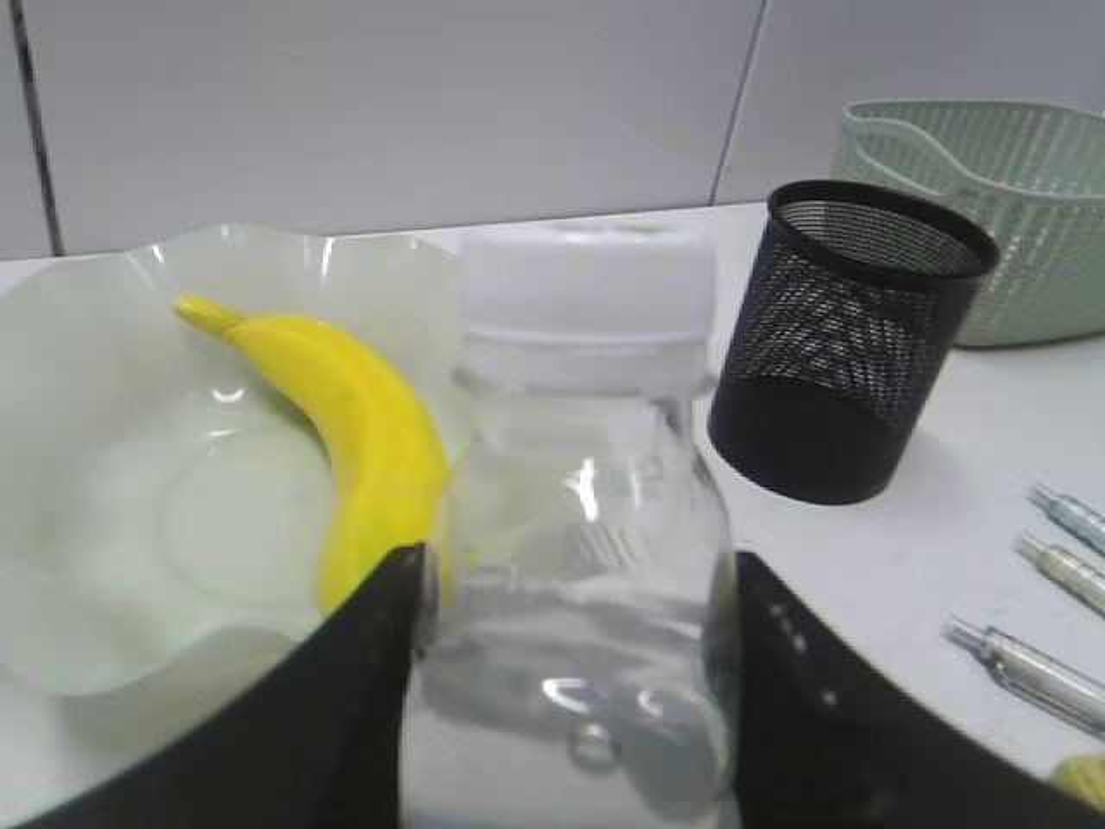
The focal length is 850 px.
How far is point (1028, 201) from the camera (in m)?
0.388
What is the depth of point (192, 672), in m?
0.201
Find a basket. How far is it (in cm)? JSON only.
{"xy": [1019, 168], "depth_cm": 56.1}
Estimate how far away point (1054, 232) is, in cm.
40.0
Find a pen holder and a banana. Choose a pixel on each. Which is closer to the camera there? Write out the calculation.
Pen holder: pixel (869, 272), depth ≈ 27.5 cm
Banana: pixel (389, 467), depth ≈ 24.3 cm
Comparison: 24.3 < 27.5
Closer: banana
